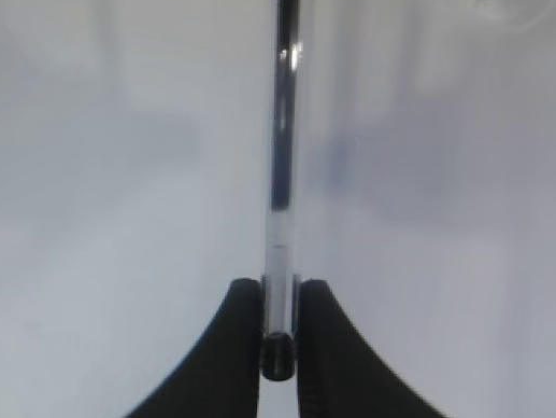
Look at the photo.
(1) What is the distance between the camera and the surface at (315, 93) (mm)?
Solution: Roughly 260 mm
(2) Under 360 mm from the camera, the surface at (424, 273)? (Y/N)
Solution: Y
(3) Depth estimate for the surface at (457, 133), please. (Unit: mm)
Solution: Roughly 265 mm
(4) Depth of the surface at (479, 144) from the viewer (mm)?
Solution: Roughly 266 mm
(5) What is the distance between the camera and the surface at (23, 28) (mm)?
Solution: Roughly 248 mm
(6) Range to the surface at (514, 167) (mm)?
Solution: Roughly 268 mm
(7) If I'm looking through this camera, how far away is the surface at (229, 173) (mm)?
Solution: Roughly 257 mm
